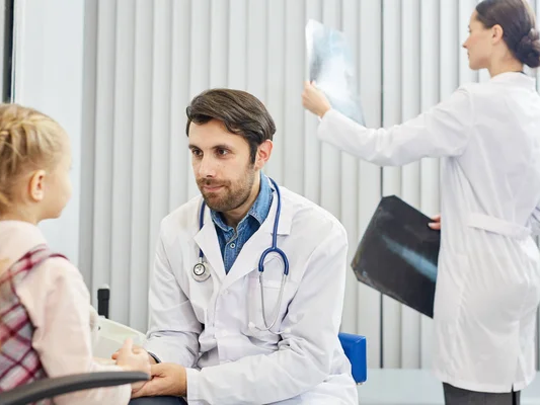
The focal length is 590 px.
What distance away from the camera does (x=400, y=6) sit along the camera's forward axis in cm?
246

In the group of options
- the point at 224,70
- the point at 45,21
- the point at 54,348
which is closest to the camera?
the point at 54,348

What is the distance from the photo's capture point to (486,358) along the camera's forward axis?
1604mm

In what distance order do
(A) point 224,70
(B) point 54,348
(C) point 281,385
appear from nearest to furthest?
(B) point 54,348, (C) point 281,385, (A) point 224,70

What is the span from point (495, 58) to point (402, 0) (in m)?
0.83

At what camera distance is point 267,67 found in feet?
8.20

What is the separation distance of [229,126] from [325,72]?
830 millimetres

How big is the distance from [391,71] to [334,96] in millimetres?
524

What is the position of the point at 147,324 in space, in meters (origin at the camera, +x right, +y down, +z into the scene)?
(-0.52, 0.52, 2.51)

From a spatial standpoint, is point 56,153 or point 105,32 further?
point 105,32

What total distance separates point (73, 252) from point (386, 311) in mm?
1324

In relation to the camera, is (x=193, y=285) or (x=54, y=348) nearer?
(x=54, y=348)

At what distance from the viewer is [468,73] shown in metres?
2.42

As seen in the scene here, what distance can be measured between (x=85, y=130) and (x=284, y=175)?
0.87 metres

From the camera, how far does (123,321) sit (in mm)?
2523

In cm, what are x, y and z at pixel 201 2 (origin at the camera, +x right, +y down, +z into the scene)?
(-29, -85, 251)

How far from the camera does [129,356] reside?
109cm

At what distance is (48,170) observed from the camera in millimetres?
890

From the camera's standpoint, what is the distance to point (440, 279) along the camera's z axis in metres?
1.69

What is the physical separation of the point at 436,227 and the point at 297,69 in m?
1.01

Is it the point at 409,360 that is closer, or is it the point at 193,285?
the point at 193,285

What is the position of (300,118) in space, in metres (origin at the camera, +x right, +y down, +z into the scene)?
(0.13, -0.35, 2.50)

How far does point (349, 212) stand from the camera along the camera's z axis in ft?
8.07
